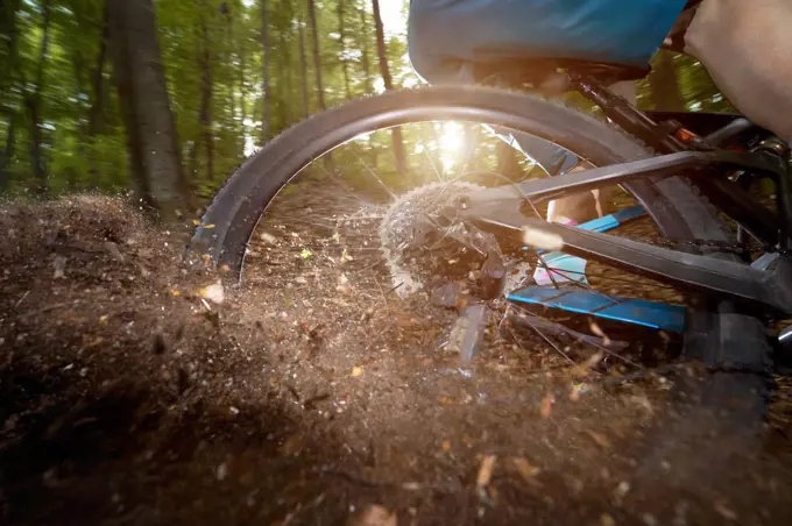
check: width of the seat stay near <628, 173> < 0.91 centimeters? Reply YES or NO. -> NO
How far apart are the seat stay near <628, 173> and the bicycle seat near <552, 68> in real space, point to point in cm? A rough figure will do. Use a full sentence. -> The Euclidean distance from the seat stay near <628, 173> to the bicycle seat near <552, 68> measures 17 centimeters.
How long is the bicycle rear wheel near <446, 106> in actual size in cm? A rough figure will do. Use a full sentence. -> The real-world length of the bicycle rear wheel near <446, 106> comes to approximately 70 centimeters.
